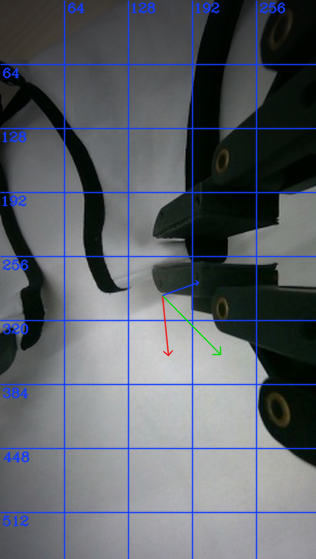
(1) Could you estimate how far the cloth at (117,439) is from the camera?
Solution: About 13.4 cm from the camera.
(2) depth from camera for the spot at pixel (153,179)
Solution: Somewhere near 13.1 cm.
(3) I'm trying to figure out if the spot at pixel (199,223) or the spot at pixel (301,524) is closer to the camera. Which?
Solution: Closer: the spot at pixel (199,223)
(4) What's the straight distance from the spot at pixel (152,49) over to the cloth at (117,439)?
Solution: Roughly 18.8 cm.
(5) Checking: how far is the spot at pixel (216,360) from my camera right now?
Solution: 12.3 cm, roughly.
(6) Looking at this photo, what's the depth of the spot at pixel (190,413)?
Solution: Roughly 12.4 cm from the viewpoint.
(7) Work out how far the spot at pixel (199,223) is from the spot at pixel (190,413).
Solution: The distance is about 8.5 cm.
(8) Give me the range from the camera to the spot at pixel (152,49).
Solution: 13.8 cm.
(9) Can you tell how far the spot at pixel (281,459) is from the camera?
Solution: Somewhere near 11.0 cm.
